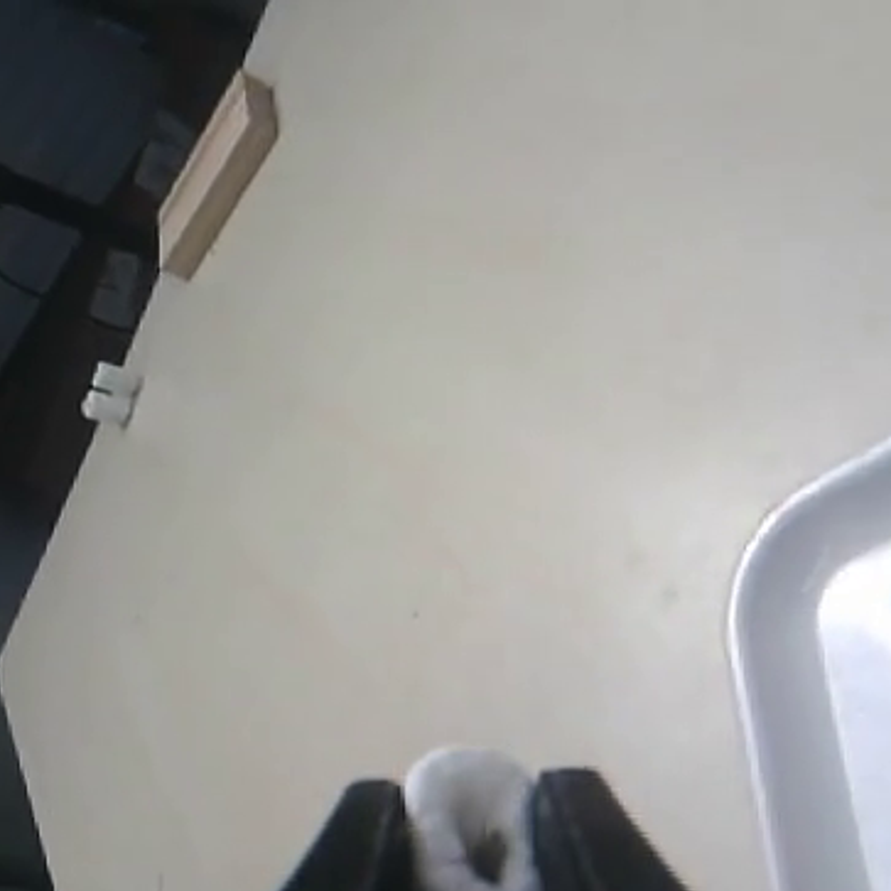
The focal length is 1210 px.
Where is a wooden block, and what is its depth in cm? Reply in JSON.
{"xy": [229, 153], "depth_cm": 68.6}
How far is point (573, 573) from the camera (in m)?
0.350
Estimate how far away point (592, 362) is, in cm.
37.2
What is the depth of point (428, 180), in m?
0.506
